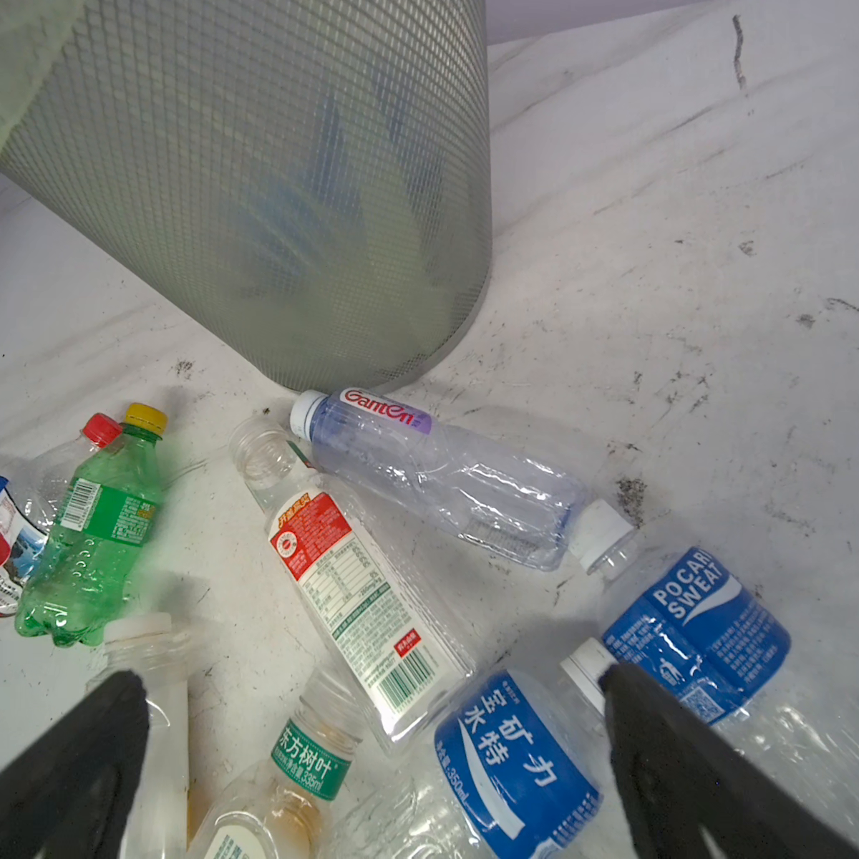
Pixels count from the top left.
**Question:** With respect to the white-labelled bottle near (x=360, y=595), is the blue-labelled bottle near (x=514, y=760) on the right or the left as seen in the photo?
**Answer:** Right.

**Question:** are my fingertips left of the purple-labelled bottle near (x=432, y=477)? (yes/no)
**Answer:** Yes.

**Question:** The purple-labelled bottle near (x=432, y=477) is the goal: which vertical direction on screen gets the blue-labelled bottle near (x=514, y=760) there?
**Answer:** Up.

